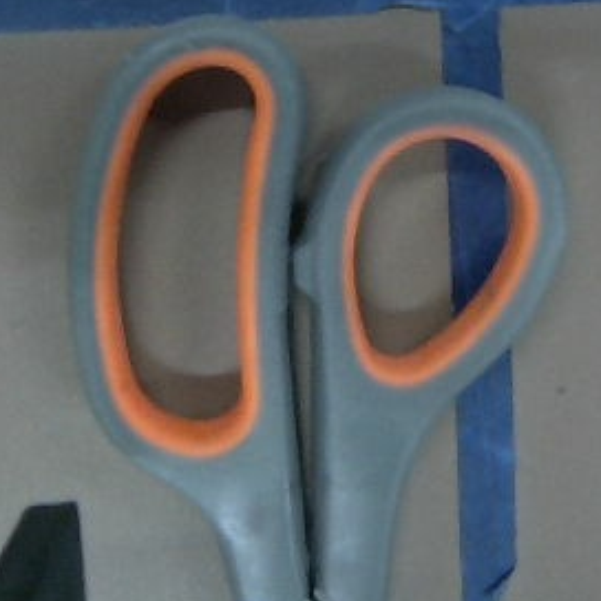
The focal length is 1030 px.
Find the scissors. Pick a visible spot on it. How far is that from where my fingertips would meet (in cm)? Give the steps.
Where the fingertips would meet: pixel (387, 522), depth ≈ 16.0 cm
Scissors: pixel (310, 595), depth ≈ 17.2 cm
Forward = object depth − fingertip depth = 17.2 − 16.0 = 1.2 cm
Right of the fingertips ≈ -1.2 cm
Down from the fingertips ≈ 1.7 cm
Distance = √(forward² + right² + down²) = √(1.2² + (-1.2)² + 1.7²) = 2.4 cm
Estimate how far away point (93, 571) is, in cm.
17.5
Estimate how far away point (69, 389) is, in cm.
17.1
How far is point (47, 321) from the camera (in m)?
0.169
